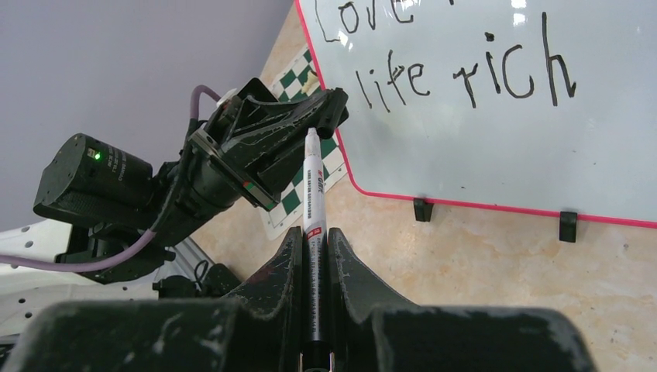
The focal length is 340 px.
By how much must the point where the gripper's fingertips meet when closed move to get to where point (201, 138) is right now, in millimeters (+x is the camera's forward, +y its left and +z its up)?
(84, 85, 55)

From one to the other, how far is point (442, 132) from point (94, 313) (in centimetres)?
35.6

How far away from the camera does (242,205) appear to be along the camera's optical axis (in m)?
0.695

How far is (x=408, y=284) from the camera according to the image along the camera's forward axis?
1.378 feet

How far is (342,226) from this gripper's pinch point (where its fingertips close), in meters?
0.367

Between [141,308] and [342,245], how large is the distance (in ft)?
0.285

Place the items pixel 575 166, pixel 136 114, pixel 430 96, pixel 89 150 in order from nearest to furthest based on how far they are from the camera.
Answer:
pixel 89 150
pixel 575 166
pixel 430 96
pixel 136 114

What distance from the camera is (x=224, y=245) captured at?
2.289ft

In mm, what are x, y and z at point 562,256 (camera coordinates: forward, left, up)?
(327, -231, -67)

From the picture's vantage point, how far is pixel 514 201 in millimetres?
341

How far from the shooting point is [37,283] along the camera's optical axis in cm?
32.5

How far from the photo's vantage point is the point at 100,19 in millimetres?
615

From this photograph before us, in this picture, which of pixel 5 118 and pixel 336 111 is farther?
pixel 5 118

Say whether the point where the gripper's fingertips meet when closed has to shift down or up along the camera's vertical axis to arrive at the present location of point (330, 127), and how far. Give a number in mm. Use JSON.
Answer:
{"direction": "up", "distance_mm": 58}

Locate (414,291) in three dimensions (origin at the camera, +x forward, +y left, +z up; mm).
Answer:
(413, -105, -128)

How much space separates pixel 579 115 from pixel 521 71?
0.057m

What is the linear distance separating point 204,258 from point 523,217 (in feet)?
2.028

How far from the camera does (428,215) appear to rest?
0.418m

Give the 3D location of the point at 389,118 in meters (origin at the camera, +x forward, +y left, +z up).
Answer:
(0.385, -0.069, 0.081)

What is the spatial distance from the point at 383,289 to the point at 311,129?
0.131 metres

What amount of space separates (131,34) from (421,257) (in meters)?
0.680

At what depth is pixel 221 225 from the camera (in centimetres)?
72.5

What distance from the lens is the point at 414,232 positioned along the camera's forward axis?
1.425 feet

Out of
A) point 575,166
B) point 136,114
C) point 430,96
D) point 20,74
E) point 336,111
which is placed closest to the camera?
point 336,111

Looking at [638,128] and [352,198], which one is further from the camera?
[352,198]

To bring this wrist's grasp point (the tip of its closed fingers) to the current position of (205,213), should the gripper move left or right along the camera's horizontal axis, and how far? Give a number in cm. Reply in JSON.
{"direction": "left", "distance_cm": 10.2}
